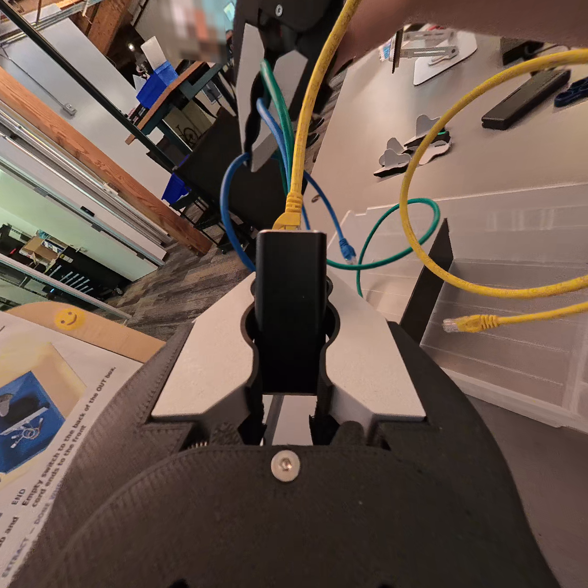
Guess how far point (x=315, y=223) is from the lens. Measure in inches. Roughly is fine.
26 in

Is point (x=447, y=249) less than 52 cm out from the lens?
yes

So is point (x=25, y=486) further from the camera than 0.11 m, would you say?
yes

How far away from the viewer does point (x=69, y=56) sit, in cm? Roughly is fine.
379 cm

